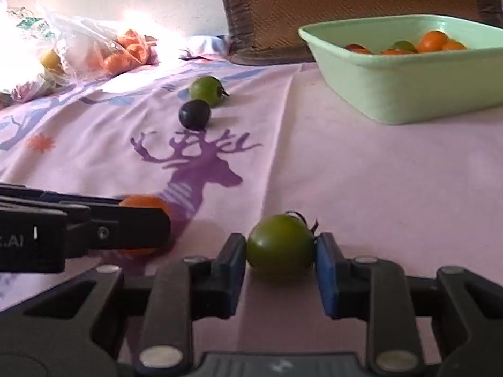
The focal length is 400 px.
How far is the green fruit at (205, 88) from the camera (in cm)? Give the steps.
True size ≈ 3.3 cm
Edges: (191, 84), (226, 96)
Size in pixels = √((226 - 191)² + (96 - 84)²) = 37 px
Depth = focal length · true size / size in pixels = 400 · 3.3 / 37 = 35.7 cm
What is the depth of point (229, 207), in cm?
21.2
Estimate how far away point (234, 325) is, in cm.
14.2
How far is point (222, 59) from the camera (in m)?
0.53
